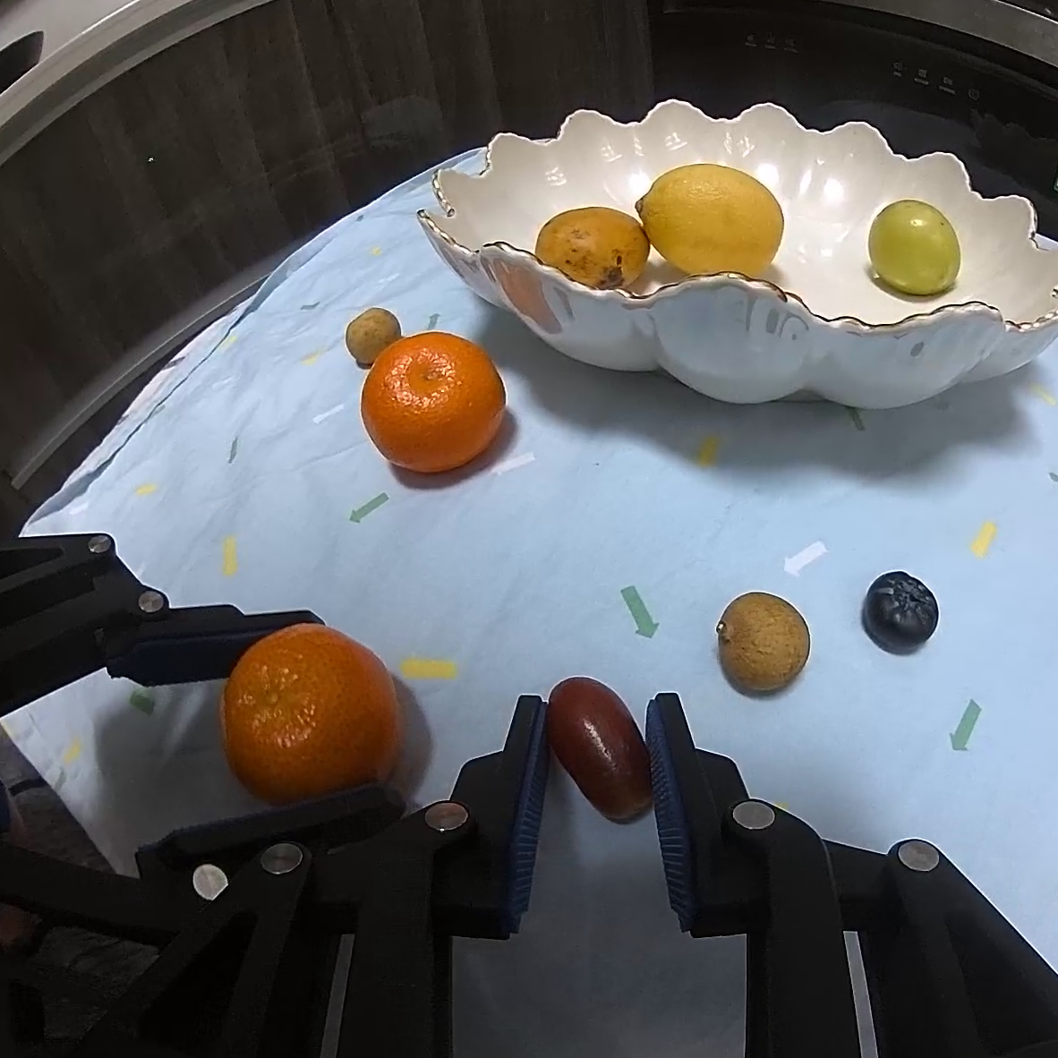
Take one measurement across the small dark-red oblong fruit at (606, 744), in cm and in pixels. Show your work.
Physical size ≈ 1.8 cm
Edges: (567, 774), (635, 723)
Size in the image = sqrt((635 - 567)^2 + (774 - 723)^2) = 85 px
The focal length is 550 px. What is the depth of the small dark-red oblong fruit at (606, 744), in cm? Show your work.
Distance = focal length * physical size / size in the image = 550 * 1.8 / 85 = 11.6 cm
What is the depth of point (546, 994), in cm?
9.2
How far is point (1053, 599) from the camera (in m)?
0.13
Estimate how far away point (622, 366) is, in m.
0.17
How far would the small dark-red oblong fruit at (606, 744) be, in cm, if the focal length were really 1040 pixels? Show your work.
Distance = focal length * physical size / size in the image = 1040 * 1.8 / 85 = 22.0 cm
